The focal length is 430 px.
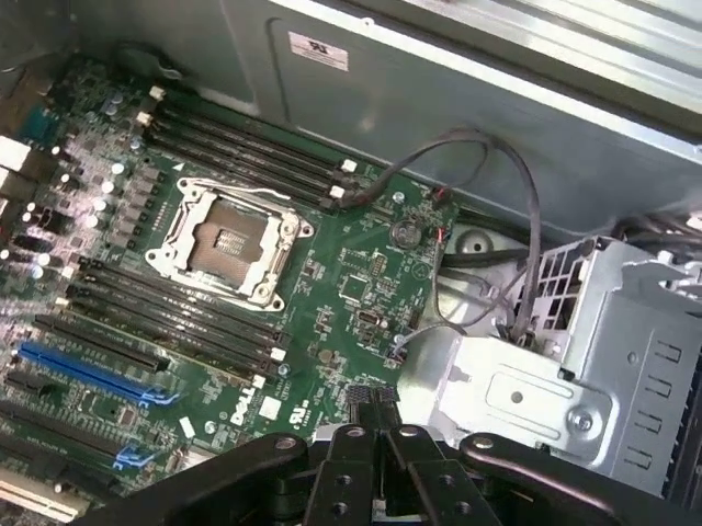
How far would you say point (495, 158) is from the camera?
0.245 metres

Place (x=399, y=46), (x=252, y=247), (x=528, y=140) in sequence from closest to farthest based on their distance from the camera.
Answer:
(x=399, y=46), (x=528, y=140), (x=252, y=247)

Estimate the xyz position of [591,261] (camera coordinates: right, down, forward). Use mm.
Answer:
(134, -4, 238)

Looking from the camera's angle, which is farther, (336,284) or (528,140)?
(336,284)

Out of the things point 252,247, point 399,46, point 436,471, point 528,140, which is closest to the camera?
point 436,471

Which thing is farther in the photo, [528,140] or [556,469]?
[528,140]

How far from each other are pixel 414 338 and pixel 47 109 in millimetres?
312

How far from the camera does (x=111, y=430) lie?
0.289 metres

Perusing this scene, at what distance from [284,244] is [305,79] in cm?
11.1

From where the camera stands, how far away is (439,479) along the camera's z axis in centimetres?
8.4

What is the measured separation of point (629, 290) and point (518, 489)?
17.0 cm

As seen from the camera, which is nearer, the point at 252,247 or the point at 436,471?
the point at 436,471

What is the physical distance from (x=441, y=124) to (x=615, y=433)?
0.621 feet

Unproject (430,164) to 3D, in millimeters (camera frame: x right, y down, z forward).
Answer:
(54, -69, 289)

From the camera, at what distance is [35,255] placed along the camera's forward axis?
11.83 inches

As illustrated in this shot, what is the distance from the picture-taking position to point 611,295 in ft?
0.760

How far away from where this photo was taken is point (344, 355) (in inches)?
11.83

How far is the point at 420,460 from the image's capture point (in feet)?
0.308

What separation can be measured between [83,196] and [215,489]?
294 millimetres

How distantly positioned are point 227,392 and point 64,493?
0.121 meters

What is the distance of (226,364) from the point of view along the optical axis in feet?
0.965

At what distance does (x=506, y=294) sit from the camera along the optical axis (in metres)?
0.300

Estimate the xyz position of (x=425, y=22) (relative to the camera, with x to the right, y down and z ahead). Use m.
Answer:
(0.029, -0.096, 0.167)
